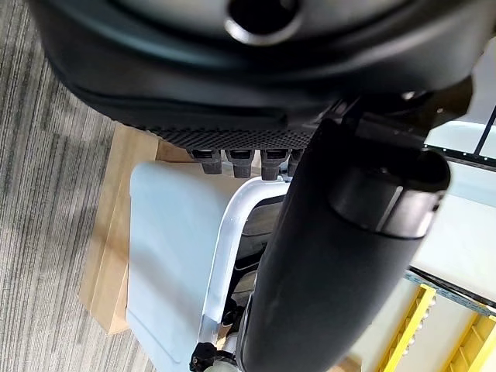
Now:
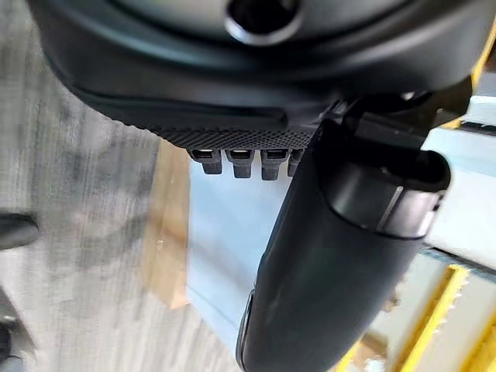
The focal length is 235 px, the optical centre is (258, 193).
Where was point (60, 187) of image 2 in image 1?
out of view
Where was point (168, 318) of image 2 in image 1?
[119, 339]
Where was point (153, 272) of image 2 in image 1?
[94, 292]
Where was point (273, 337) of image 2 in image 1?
on the gripper
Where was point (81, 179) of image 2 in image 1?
[8, 192]
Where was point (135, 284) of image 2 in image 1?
[76, 304]
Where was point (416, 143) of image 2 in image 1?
on the gripper
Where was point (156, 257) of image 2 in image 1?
[98, 276]
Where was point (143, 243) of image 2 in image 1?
[86, 261]
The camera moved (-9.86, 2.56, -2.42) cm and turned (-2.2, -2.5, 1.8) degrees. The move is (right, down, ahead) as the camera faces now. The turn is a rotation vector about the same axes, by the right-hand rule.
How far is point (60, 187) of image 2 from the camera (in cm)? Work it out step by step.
In image 1: out of view, so can't triangulate
Estimated depth ≈ 50.1 cm
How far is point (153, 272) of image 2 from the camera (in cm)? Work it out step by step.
In image 1: (94, 292)
Lens distortion: small
Without the rotation = (94, 292) rotated by (2.2, 2.5, -1.8) degrees = (114, 284)
Shift in x = 114 − 153 = -39 px
Pixels from centre = 114 − 258 = -144 px
Depth = (focal length × move right − pixels from centre × move ahead) / shift = (235 × (-9.86) − (-144) × (-2.42)) / (-39) = (-2317.1 − 348.48) / (-39) = -2665.58 / (-39) = 68.3 cm
